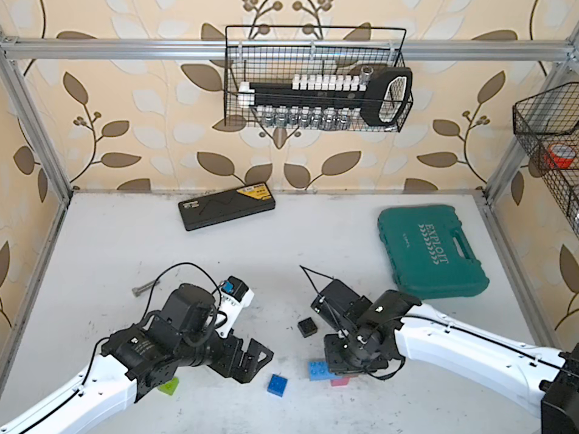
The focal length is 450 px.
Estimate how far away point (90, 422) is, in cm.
50.5
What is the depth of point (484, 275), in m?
1.008
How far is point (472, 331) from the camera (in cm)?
53.0
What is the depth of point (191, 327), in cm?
61.9
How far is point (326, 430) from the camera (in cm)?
84.5
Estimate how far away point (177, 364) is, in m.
0.598
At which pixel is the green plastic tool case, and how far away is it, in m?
(429, 250), 1.040 m
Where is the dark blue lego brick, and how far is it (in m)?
(276, 385), 0.878 m
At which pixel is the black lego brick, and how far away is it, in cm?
(306, 328), 95.0 cm
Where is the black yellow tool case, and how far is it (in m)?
(207, 209), 1.169 m
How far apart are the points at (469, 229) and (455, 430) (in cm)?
51.6
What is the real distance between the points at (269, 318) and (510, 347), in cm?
55.7
